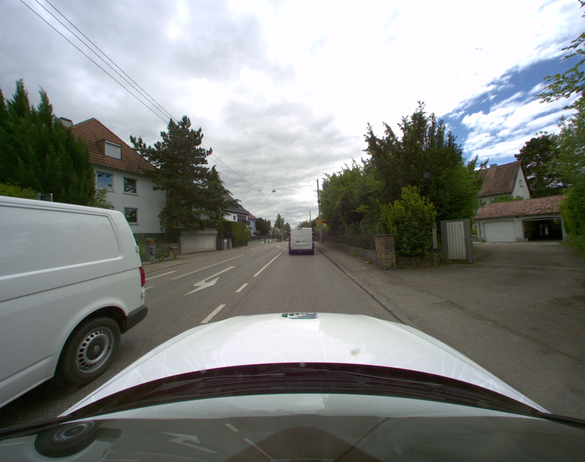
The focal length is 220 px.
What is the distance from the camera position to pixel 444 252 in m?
9.34

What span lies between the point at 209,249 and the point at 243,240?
8469 mm

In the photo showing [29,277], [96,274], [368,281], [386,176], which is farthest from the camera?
[386,176]

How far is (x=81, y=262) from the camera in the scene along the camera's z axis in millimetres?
2324

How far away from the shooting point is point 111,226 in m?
2.80

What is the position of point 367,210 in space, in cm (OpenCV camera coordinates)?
(416, -113, 1282)

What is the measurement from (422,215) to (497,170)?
42.3 m

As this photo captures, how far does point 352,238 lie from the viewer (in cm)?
1291

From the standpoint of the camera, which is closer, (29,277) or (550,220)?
(29,277)

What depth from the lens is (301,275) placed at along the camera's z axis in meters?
7.84

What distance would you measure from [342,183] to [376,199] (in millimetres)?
7794

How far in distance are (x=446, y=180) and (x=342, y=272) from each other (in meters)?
6.34

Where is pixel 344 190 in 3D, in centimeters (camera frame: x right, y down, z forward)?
(365, -294, 1662)

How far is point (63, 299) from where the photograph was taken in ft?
6.80

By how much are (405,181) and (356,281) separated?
280 inches

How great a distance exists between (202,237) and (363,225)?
60.9 ft

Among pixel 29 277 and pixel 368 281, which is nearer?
pixel 29 277

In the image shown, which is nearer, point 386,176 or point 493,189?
point 386,176

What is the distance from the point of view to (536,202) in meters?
22.2

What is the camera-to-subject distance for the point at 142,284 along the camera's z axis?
310 centimetres

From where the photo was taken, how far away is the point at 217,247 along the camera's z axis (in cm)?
2648

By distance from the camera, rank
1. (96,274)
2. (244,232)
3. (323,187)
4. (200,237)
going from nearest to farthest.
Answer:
(96,274)
(323,187)
(200,237)
(244,232)

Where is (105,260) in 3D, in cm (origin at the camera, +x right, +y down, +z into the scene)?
(-228, 36, 261)
